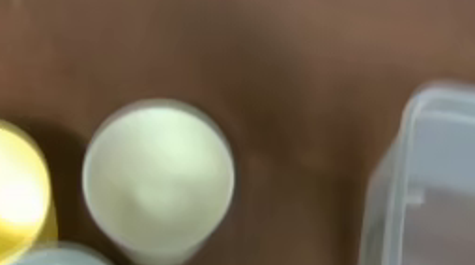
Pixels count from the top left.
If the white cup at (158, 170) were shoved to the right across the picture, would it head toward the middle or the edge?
the middle
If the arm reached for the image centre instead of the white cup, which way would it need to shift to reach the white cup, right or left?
left
